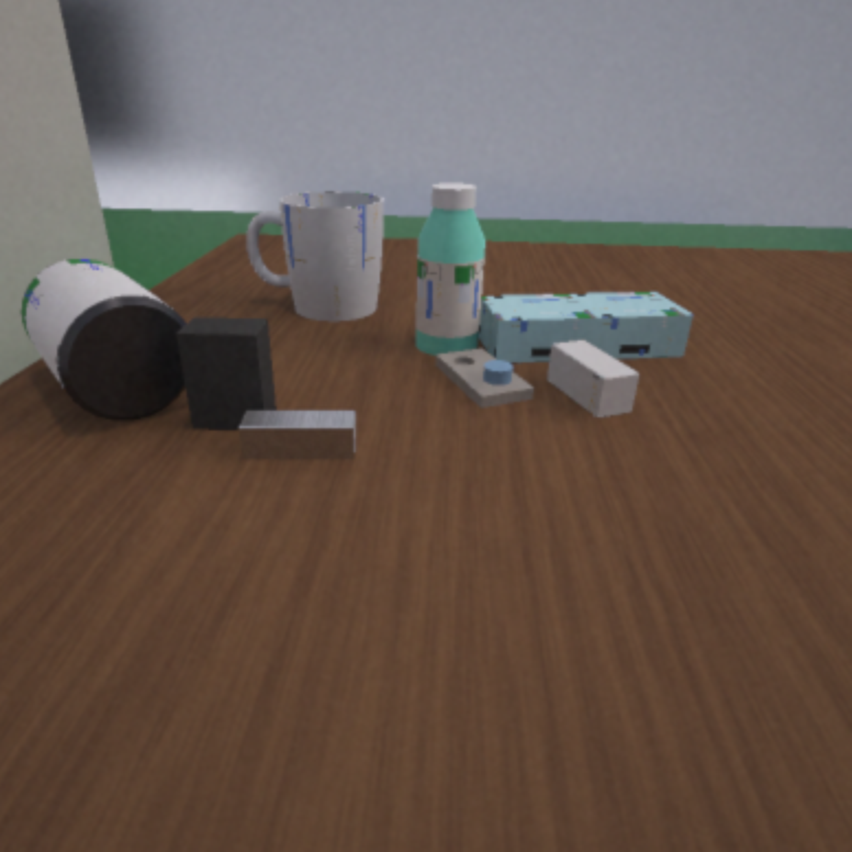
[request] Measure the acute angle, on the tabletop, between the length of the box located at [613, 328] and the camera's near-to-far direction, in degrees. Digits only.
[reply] 80
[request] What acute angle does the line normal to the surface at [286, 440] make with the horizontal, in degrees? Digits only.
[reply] 1
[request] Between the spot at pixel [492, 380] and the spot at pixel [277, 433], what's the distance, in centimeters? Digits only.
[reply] 14.4
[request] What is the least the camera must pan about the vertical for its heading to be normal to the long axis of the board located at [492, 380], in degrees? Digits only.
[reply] 67
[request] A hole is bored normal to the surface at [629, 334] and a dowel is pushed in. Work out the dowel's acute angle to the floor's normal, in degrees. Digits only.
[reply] 90
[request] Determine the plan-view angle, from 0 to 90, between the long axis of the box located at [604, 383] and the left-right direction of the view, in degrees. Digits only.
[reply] 69
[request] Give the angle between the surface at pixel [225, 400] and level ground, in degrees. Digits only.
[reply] 90
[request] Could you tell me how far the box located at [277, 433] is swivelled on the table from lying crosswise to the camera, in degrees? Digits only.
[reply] 3
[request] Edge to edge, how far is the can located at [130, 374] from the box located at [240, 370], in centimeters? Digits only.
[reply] 0.8
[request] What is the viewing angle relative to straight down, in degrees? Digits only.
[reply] 61
